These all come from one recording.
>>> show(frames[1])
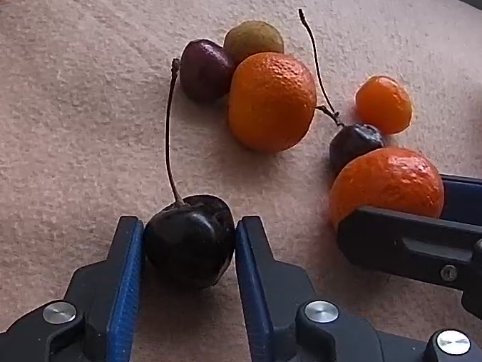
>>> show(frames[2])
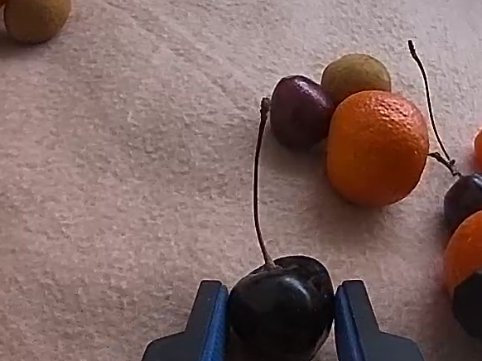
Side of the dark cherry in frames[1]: right.
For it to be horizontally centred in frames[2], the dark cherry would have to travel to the left.
